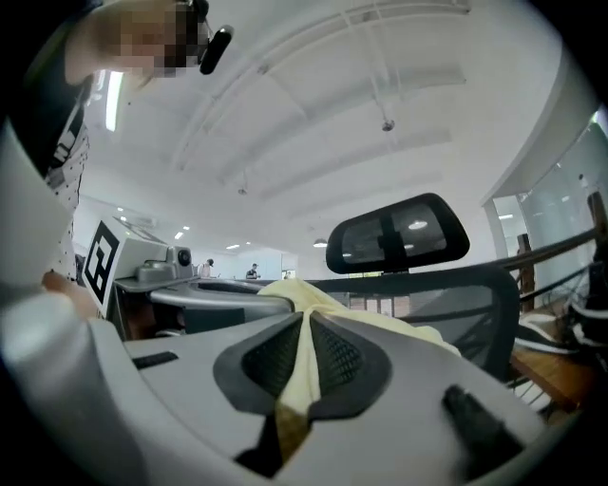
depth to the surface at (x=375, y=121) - 6.9 feet.
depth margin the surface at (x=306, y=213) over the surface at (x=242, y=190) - 8.5 feet.
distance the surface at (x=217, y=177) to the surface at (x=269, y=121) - 7.2 feet.
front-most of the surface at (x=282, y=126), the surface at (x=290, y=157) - The surface at (x=282, y=126).
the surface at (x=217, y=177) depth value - 10.9 feet.
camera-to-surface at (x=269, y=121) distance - 6.8 feet.
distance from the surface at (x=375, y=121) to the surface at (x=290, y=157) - 6.6 feet.
